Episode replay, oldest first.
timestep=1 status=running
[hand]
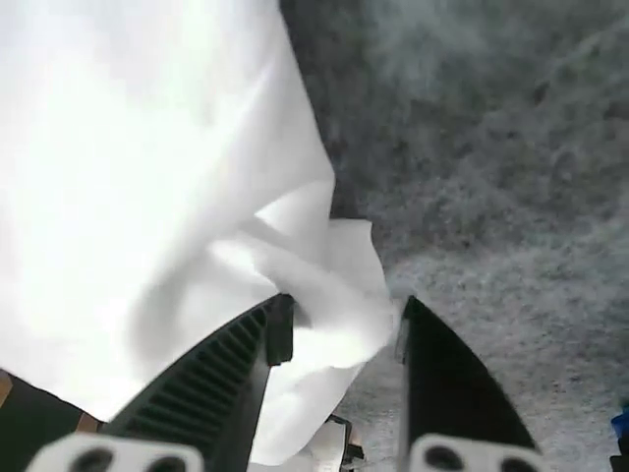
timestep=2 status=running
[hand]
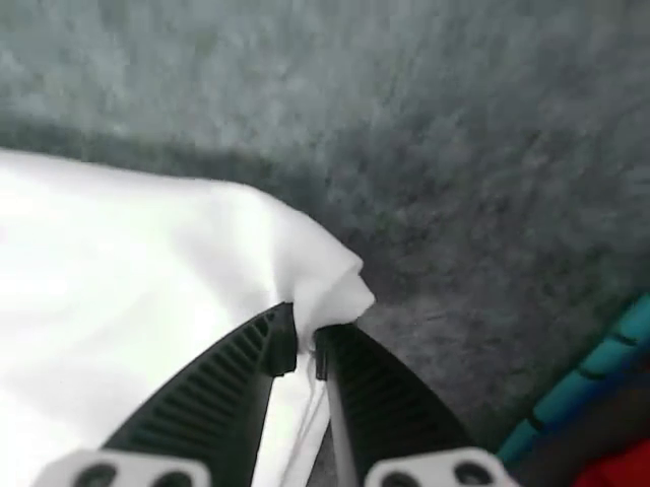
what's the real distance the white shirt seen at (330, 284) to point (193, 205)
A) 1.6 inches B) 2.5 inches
A
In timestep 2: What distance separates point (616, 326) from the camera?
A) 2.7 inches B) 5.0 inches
B
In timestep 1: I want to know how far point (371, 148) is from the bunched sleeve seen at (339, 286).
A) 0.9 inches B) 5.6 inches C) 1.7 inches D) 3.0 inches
C
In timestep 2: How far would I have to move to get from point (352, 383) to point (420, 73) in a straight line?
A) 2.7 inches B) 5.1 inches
A
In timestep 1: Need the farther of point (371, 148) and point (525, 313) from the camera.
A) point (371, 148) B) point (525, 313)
B
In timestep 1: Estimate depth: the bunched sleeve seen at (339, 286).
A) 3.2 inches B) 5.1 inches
B
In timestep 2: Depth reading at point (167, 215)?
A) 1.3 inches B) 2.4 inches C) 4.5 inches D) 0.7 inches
C
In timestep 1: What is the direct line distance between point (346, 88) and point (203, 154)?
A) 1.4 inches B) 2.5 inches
A
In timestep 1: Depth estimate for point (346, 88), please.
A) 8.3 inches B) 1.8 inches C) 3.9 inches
C
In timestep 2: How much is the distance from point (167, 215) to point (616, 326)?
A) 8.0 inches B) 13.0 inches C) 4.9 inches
C
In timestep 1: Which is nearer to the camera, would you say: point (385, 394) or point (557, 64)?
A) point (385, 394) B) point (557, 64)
B
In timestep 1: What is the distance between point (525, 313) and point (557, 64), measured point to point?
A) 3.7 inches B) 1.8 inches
A
